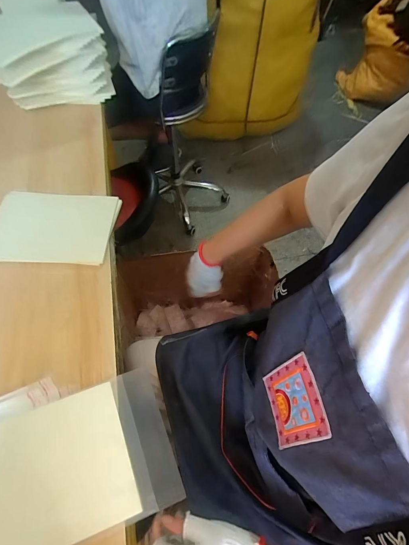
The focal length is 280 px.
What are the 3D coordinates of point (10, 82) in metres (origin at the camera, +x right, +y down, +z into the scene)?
(-0.452, -0.427, 0.726)

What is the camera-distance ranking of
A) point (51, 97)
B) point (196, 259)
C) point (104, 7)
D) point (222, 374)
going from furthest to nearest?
point (104, 7), point (51, 97), point (196, 259), point (222, 374)

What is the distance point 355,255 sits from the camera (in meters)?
0.241

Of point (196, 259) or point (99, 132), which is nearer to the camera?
point (196, 259)

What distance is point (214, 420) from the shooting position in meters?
0.474

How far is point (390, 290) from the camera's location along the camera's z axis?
195 mm

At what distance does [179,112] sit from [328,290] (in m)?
1.307

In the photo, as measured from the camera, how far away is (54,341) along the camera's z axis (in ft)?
1.562

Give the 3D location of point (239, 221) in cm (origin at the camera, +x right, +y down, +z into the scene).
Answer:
(6.5, -8.6, 53.4)

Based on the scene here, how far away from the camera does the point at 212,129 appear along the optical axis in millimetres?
1939

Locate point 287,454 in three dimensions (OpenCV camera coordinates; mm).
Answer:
(87, 190, 260)

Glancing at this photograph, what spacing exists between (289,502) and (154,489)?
0.192m

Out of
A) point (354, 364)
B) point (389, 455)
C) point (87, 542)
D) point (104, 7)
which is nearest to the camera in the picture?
point (389, 455)

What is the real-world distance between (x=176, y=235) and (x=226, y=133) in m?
0.792

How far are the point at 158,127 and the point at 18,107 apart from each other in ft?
2.116

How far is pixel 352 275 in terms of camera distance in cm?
24.0

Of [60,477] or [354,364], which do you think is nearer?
[354,364]

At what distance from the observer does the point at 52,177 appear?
0.853m

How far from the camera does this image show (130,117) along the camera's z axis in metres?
1.255

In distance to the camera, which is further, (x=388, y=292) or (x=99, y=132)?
(x=99, y=132)

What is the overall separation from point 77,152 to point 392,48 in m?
2.274

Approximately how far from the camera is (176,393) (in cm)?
50.8

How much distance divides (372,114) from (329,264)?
2.555m
